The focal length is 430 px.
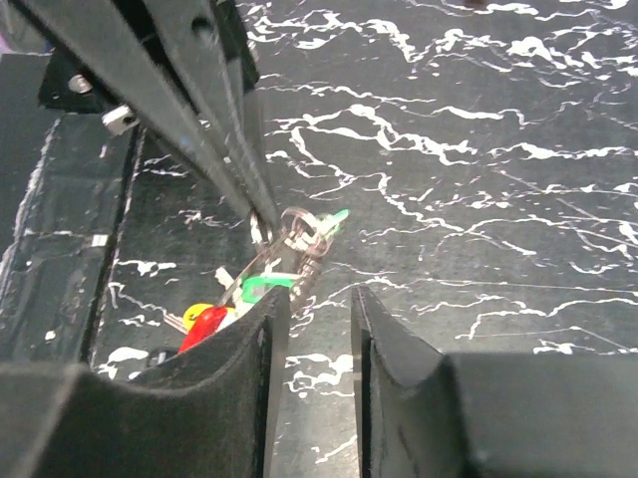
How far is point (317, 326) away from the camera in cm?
31.4

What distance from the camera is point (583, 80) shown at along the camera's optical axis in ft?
1.35

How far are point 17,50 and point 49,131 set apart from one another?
0.10 meters

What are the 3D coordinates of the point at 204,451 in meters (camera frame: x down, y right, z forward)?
(0.033, -0.018, 0.068)

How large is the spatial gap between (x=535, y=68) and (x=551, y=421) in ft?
1.54

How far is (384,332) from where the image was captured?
9.9 cm

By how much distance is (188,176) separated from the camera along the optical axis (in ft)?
1.17

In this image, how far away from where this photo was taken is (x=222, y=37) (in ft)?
0.60

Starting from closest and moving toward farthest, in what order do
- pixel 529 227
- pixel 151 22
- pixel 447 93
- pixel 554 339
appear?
pixel 151 22, pixel 554 339, pixel 529 227, pixel 447 93

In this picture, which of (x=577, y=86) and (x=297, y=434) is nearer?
(x=297, y=434)

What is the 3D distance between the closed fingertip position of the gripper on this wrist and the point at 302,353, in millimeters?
169

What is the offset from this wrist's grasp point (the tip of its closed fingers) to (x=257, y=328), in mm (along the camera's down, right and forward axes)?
(4, -15, -39)

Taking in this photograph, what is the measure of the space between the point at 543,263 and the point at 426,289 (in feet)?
0.33

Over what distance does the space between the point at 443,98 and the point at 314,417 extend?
0.30 m

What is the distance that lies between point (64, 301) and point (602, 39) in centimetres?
55.3

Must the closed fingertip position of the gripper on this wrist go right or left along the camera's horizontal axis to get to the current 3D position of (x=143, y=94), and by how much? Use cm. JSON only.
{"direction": "left", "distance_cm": 6.1}

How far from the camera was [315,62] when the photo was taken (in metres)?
0.41

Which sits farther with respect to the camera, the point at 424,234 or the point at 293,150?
the point at 293,150

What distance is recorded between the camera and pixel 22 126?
0.37 meters

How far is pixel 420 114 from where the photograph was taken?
38.7 centimetres

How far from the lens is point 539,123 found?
0.39 metres

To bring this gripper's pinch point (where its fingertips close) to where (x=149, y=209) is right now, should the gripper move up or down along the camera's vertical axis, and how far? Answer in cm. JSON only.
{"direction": "up", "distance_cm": 4.2}

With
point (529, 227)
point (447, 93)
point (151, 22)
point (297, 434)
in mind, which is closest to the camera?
point (151, 22)

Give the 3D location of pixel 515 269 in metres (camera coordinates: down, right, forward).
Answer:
(0.024, 0.157, 0.335)

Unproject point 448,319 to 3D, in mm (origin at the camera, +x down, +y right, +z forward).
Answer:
(60, 97, 319)

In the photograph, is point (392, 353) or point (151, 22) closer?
point (392, 353)

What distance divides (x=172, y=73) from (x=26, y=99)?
29.5cm
